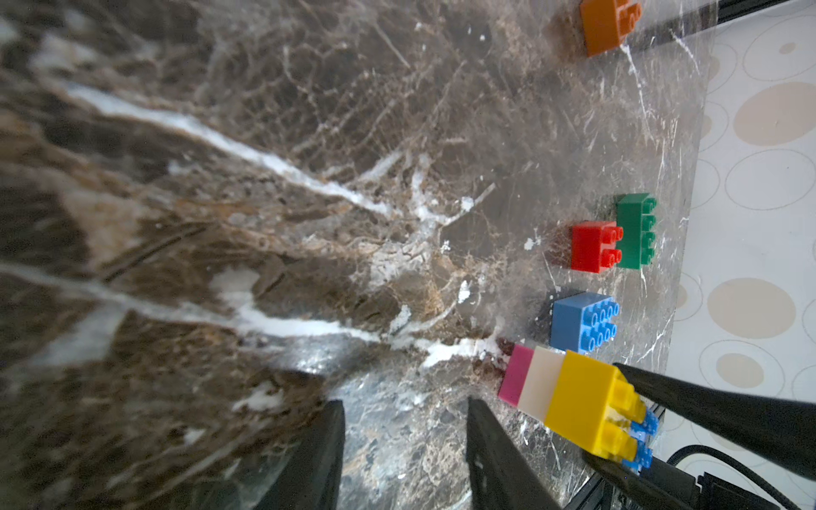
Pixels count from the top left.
Looking at this photo, what's the depth of the blue brick at x=585, y=312?
A. 4.0 centimeters
B. 11.5 centimeters
C. 6.8 centimeters
D. 19.4 centimeters
-> D. 19.4 centimeters
gripper to the yellow block at x=593, y=390: go left or go right?
A. right
B. left
-> A. right
remaining gripper advance to the yellow block at x=593, y=390?
A. 3.2 centimeters
B. 1.7 centimeters
-> B. 1.7 centimeters
Left or right of the gripper: the blue brick at x=585, y=312?
A. left
B. right
-> B. right
